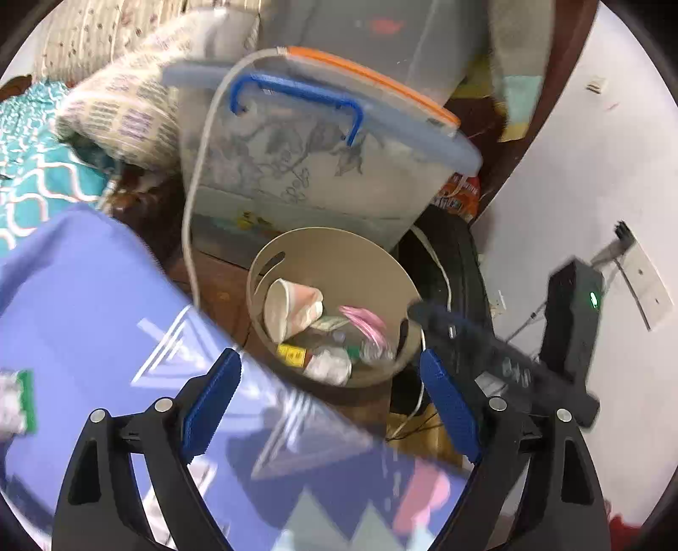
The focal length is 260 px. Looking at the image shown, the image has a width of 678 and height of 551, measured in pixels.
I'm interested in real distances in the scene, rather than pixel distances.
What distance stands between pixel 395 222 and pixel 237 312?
33.3 centimetres

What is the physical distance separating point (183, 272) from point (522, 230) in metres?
1.047

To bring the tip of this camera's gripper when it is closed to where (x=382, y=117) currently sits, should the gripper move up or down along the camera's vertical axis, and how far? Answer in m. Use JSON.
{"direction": "up", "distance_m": 0.208}

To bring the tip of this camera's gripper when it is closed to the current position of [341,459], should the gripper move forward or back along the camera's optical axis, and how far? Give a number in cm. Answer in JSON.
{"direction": "forward", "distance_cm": 3.5}

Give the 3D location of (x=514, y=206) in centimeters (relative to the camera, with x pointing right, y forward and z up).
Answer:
(71.0, 79.7, 30.4)

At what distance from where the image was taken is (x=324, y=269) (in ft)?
1.277

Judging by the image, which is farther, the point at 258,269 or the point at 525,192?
the point at 525,192

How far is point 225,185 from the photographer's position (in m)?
0.354

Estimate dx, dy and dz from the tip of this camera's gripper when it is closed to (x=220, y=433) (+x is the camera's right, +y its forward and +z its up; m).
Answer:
(-0.082, 0.026, -0.075)

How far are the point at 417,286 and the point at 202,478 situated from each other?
24.67 inches

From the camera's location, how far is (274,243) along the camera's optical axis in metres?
0.312

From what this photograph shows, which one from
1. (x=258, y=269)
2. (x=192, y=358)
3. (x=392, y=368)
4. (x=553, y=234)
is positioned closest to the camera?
(x=192, y=358)

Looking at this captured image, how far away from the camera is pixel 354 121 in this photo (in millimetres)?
226

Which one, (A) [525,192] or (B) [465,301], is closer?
(B) [465,301]

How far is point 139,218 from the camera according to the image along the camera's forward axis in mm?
336

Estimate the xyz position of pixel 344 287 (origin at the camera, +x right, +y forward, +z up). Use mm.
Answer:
(19, 401, -4)

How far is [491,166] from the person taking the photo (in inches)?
33.62

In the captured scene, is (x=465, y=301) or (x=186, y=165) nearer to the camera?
(x=186, y=165)

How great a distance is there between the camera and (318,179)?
0.321 meters

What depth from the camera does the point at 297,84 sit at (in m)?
0.205

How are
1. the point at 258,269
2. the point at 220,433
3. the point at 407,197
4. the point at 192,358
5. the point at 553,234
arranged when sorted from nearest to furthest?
the point at 220,433 → the point at 192,358 → the point at 258,269 → the point at 407,197 → the point at 553,234

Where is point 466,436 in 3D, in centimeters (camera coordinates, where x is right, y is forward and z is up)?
(4.2, 6.3, -4.7)

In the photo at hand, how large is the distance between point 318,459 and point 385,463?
0.177 ft

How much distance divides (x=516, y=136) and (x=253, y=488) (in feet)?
1.676

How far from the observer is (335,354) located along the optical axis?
1.074ft

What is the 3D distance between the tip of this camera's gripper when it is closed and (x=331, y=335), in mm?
233

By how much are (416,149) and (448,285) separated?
46.1cm
